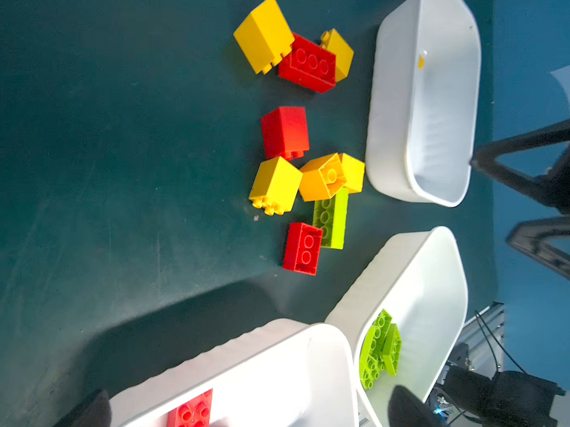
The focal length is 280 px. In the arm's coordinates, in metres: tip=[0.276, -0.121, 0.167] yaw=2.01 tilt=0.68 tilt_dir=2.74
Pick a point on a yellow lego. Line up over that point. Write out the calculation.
Yellow lego: pixel (263, 35)
Spot straight below the gripper: (145, 298)
Offset right in the picture ≈ 0.092 m
Offset up in the picture ≈ 0.211 m
Picture right, in the arm's axes = (cos(yaw), sin(yaw)) = (cos(2.01), sin(2.01)) = (-0.425, 0.905)
Picture up, in the arm's axes = (-sin(yaw), cos(yaw)) = (-0.905, -0.425)
Move = offset right × picture right + offset up × picture up = 0.092 × (-0.425, 0.905) + 0.211 × (-0.905, -0.425) = (-0.230, -0.006) m
Target = tip + move = (0.276, -0.121) + (-0.230, -0.006) = (0.046, -0.127) m
Distance to move = √((-0.230)² + (-0.006)²) = 0.230 m
Already lined up (within 0.02 m)? 0.230 ≥ 0.02, so no
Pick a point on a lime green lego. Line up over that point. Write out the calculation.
Lime green lego: pixel (329, 209)
Spot straight below the gripper: (145, 298)
Offset right in the picture ≈ 0.189 m
Offset up in the picture ≈ 0.073 m
Picture right, in the arm's axes = (cos(yaw), sin(yaw)) = (cos(2.01), sin(2.01)) = (-0.425, 0.905)
Picture up, in the arm's axes = (-sin(yaw), cos(yaw)) = (-0.905, -0.425)
Move = offset right × picture right + offset up × picture up = 0.189 × (-0.425, 0.905) + 0.073 × (-0.905, -0.425) = (-0.146, 0.140) m
Target = tip + move = (0.276, -0.121) + (-0.146, 0.140) = (0.130, 0.019) m
Distance to move = √((-0.146)² + 0.140²) = 0.202 m
Already lined up (within 0.02 m)? 0.202 ≥ 0.02, so no
